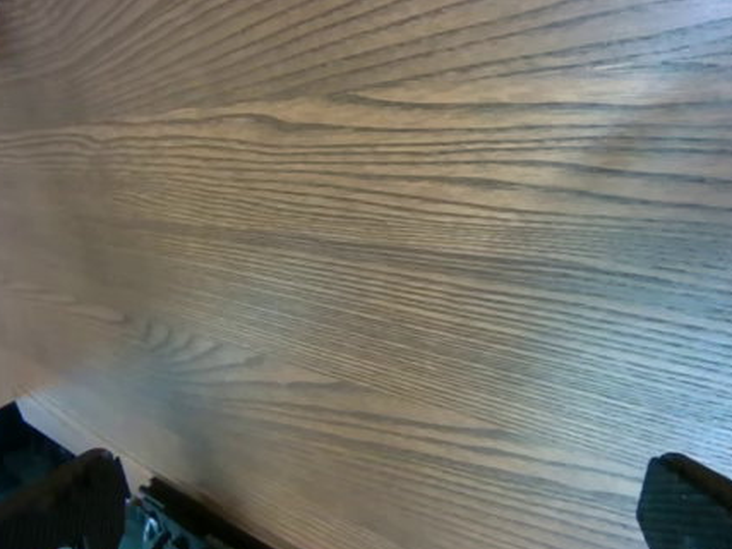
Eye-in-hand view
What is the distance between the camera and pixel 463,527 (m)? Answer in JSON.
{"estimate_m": 0.318}
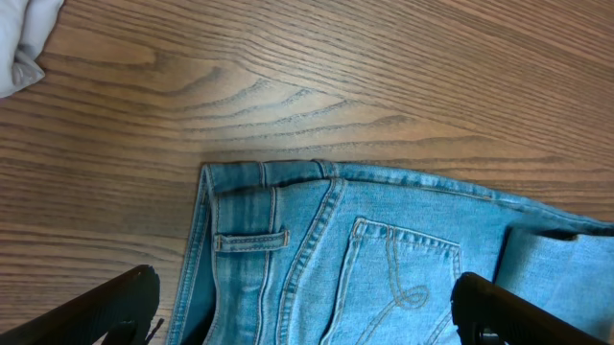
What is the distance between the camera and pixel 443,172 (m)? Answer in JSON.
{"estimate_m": 0.273}
